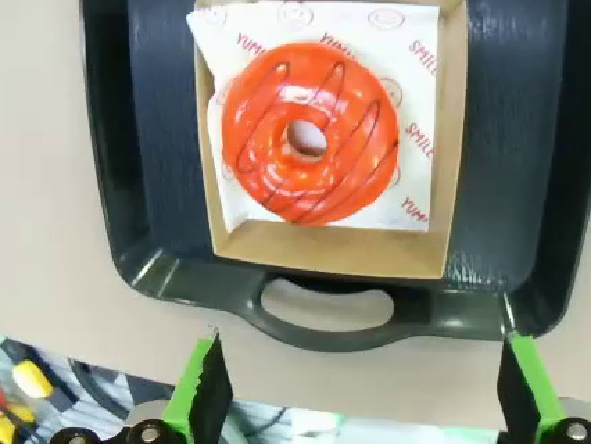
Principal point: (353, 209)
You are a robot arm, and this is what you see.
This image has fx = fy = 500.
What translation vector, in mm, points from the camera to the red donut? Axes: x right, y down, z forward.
[-20, -61, 231]
